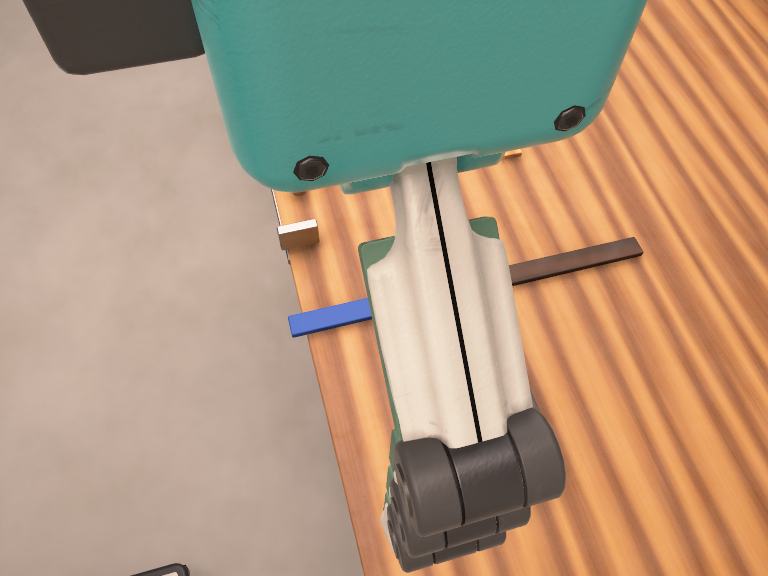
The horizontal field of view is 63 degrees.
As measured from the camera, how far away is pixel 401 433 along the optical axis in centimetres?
9.9

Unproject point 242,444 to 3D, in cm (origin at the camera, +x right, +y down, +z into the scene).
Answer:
(-35.4, 39.1, 155.9)

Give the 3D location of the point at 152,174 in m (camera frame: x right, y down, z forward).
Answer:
(-0.750, -0.368, 2.021)

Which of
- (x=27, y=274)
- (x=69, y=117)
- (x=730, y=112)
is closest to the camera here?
(x=730, y=112)

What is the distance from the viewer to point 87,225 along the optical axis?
1909 mm

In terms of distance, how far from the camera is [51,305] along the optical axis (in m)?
1.760

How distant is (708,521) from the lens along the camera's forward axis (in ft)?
2.317

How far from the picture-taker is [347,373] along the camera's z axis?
795 millimetres

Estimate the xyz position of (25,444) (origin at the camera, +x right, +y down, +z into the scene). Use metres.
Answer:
(-0.891, 0.389, 1.551)

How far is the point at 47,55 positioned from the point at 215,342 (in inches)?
56.03

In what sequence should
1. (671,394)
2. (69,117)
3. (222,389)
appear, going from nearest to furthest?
(671,394)
(222,389)
(69,117)

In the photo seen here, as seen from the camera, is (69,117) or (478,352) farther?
(69,117)

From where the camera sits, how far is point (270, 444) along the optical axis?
61.42 inches

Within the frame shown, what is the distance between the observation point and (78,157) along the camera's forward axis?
2.055 meters

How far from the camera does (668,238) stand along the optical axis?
0.915 metres

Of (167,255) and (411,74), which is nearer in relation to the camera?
(411,74)

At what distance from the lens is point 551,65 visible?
7.2 centimetres

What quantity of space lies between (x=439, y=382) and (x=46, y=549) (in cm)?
165.0

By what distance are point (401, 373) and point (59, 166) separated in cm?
224.7

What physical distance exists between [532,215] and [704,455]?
0.396 meters

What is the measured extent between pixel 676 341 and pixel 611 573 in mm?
315

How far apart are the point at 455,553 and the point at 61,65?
11.7cm

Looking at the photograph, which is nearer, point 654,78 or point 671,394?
point 671,394
